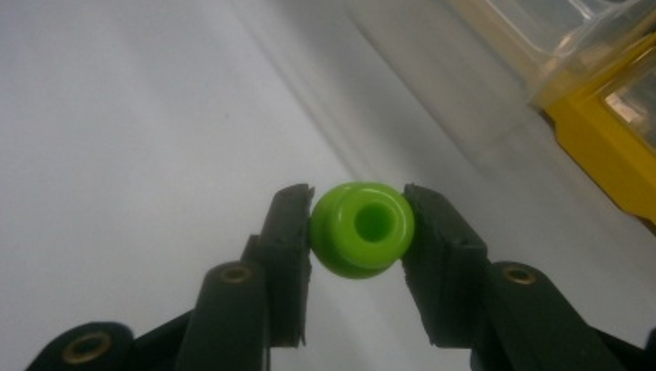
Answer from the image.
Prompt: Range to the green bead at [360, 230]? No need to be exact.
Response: The camera is 85 millimetres from the green bead at [360, 230].

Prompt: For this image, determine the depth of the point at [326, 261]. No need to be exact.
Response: It's about 86 millimetres away.

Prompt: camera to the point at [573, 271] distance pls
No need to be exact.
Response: I'd estimate 177 millimetres.

